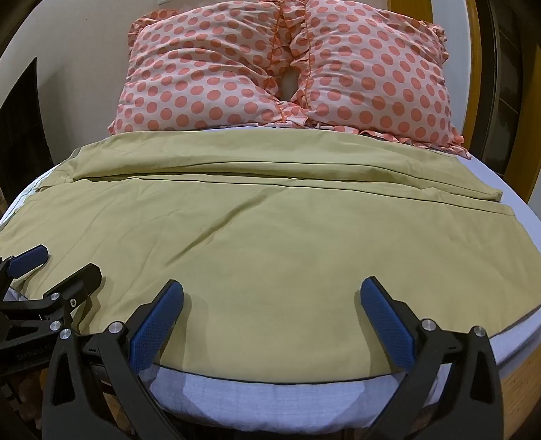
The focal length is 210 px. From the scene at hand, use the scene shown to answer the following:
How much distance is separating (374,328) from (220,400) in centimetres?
8.6

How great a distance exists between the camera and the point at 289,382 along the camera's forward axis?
7.8 centimetres

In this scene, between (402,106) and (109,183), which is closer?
(109,183)

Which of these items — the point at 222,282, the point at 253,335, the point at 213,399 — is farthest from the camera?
the point at 222,282

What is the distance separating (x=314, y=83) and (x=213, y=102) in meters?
0.21

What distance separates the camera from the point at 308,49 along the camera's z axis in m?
0.38

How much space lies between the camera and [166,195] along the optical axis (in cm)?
19.8

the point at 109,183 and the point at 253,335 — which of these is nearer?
the point at 253,335

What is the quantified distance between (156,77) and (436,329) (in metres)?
0.59

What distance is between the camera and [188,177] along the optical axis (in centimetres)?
22.3

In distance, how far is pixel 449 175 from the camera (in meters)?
0.22

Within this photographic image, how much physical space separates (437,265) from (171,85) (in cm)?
53.5

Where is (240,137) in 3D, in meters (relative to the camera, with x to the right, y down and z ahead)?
(-0.045, -0.122, 0.298)

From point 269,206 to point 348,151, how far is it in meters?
0.15

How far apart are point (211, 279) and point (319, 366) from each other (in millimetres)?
80

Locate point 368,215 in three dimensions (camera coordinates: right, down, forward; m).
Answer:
(0.085, -0.004, 0.170)

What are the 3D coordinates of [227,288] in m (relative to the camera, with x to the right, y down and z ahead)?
(-0.026, 0.040, 0.120)

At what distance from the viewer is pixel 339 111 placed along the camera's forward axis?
14.07 inches

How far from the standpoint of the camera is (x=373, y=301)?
0.09 m

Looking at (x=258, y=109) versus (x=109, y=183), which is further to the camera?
(x=258, y=109)

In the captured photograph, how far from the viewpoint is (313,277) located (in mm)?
125

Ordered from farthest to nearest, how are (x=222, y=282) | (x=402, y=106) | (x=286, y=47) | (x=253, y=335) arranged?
(x=286, y=47), (x=402, y=106), (x=222, y=282), (x=253, y=335)

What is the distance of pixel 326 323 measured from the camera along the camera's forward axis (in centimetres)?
10.1
